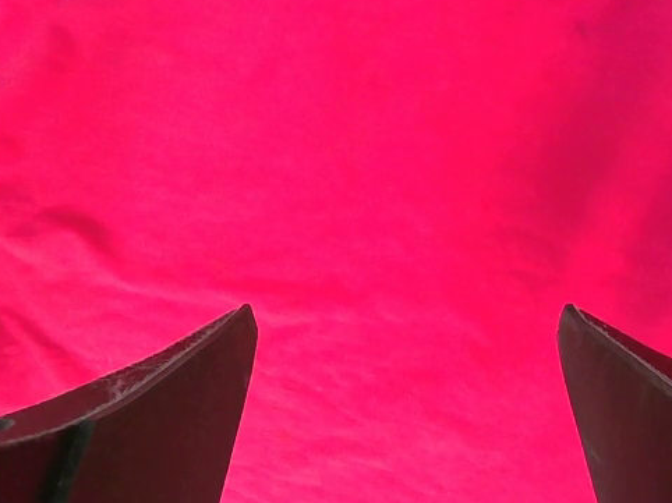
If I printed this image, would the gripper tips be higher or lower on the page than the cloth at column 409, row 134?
lower
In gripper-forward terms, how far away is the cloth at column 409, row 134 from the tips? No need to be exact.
9 centimeters
